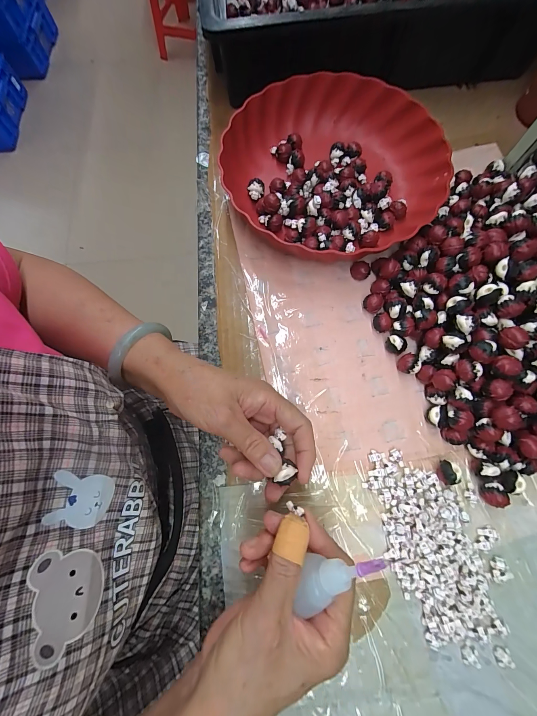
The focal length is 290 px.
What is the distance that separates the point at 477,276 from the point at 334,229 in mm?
150

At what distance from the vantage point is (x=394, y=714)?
0.735 feet

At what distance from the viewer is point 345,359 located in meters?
0.303

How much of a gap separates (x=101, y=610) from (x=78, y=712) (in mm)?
46

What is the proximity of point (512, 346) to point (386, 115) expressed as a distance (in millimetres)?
322

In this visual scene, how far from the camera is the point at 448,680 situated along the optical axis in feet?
0.753

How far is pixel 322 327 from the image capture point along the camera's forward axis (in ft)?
1.028

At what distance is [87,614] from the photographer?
173mm

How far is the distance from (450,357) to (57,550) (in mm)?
327

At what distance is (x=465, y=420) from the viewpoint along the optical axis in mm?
252

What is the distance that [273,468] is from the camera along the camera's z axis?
0.703ft

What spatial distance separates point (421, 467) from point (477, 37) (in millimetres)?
558

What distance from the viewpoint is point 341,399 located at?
291mm

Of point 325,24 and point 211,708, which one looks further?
point 325,24

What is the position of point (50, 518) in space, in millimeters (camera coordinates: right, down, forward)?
(-129, 95, 172)

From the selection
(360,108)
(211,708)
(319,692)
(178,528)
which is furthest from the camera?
(360,108)

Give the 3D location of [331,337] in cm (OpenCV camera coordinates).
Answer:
(6.7, -2.2, 31.0)

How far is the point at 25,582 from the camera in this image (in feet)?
0.514

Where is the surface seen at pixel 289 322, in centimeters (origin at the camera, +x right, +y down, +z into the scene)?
(2.3, -3.9, 31.5)

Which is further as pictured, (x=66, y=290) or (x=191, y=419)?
(x=66, y=290)

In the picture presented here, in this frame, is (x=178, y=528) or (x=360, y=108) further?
(x=360, y=108)

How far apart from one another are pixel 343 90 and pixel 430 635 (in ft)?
1.877

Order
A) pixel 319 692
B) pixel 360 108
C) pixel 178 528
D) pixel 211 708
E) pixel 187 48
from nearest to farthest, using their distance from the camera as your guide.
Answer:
pixel 211 708
pixel 319 692
pixel 178 528
pixel 360 108
pixel 187 48
